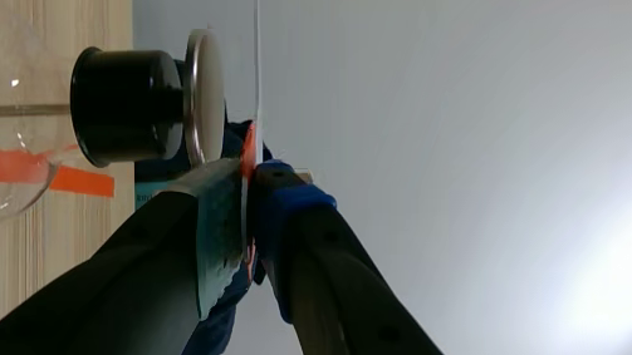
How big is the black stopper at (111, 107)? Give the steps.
True size ≈ 3.3 cm
Endpoints: (70, 107), (182, 107)
Apparent size = 182 - 70 = 112 px
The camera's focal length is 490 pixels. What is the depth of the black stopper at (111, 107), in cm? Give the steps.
Depth = focal length · true size / apparent size = 490 · 3.3 / 112 = 14.4 cm
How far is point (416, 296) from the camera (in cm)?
149.7
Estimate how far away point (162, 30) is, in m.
0.99
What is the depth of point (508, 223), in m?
1.29
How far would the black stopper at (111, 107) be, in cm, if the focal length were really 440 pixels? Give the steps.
Depth = focal length · true size / apparent size = 440 · 3.3 / 112 = 13.0 cm
